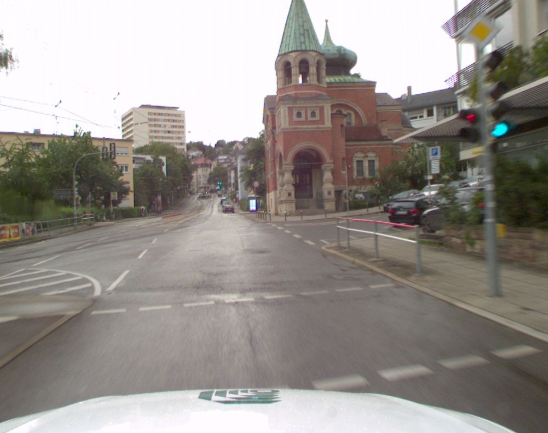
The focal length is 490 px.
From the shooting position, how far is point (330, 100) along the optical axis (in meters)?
45.4

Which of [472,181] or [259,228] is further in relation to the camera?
[259,228]

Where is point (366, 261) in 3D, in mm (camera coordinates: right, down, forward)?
(2107, 1030, 11870)

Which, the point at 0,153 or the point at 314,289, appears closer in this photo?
the point at 314,289

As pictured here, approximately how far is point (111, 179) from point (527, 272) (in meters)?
53.1

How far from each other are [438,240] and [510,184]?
13.7 feet

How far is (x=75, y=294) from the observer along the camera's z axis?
8.29m

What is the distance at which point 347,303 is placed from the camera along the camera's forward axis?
7.54 meters

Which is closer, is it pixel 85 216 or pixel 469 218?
pixel 469 218

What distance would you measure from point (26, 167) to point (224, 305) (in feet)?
186

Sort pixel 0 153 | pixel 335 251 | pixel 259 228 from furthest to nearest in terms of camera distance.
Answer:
pixel 0 153 → pixel 259 228 → pixel 335 251

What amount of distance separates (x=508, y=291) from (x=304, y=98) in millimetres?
39048

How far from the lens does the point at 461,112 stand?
800cm

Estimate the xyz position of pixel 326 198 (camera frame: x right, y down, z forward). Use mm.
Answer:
(4575, -1697, 45513)

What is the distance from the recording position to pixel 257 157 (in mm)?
71601

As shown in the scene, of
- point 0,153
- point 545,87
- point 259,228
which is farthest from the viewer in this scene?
point 0,153

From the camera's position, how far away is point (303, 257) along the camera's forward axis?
13.8 metres

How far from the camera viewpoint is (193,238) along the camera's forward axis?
20.8m

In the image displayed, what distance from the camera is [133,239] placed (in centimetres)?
2190

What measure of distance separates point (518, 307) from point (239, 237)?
582 inches

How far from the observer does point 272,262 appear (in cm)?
1264

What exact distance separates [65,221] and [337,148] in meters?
25.6

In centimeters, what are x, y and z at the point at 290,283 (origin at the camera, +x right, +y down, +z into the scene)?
(25, 124, 944)
